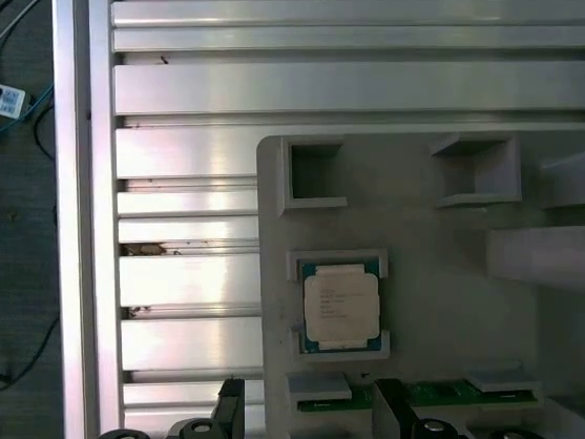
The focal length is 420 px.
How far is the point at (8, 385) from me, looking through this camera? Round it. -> 106 centimeters
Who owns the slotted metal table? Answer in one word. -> Unknown
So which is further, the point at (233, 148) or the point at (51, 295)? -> the point at (51, 295)
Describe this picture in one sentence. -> A computer processor sits in a holder on a grey fixture, which rests on a slotted metal surface, with dark gripper parts showing along the bottom edge.
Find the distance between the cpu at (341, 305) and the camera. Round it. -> 24 centimeters
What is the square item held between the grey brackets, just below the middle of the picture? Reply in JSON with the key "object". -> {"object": "cpu"}
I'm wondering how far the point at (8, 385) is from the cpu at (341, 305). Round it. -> 119 centimeters
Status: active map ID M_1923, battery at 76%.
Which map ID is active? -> M_1923
